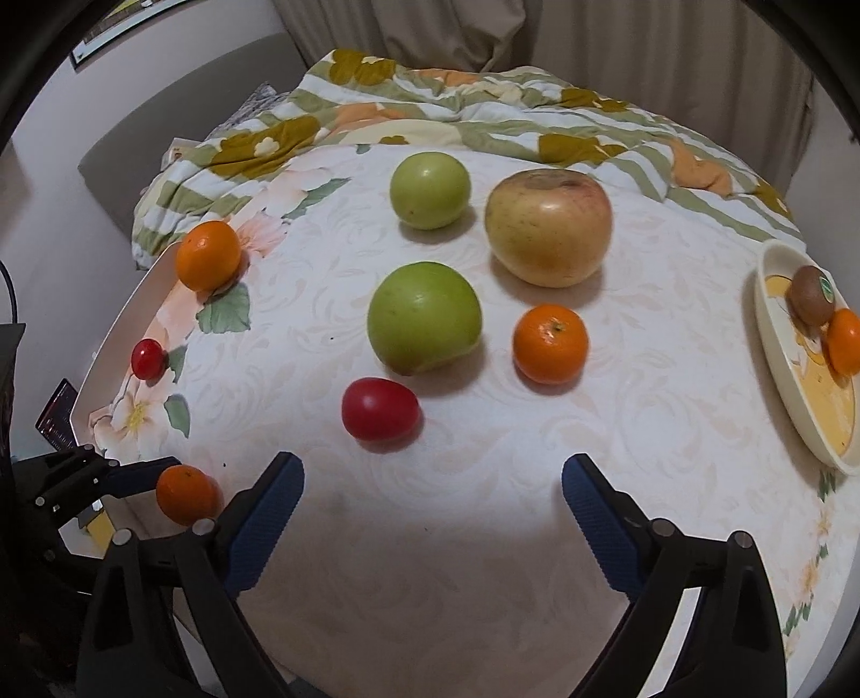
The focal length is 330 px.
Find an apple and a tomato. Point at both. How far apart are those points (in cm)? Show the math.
Apple: pixel (423, 318), depth ~ 12.9 cm
Tomato: pixel (380, 409), depth ~ 13.8 cm
Gap across the image ~ 4.1 cm
Depth gap = 13.8 - 12.9 = 0.9 cm
Total distance = sqrt(gap across the image**2 + depth gap**2) = sqrt(4.1**2 + 0.9**2) = 4.2 cm
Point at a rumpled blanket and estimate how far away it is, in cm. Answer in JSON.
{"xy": [484, 108], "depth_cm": 63.0}
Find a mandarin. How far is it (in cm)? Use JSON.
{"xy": [550, 344], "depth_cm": 13.5}
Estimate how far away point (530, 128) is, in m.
0.562
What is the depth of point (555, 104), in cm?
68.8
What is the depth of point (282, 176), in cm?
28.9
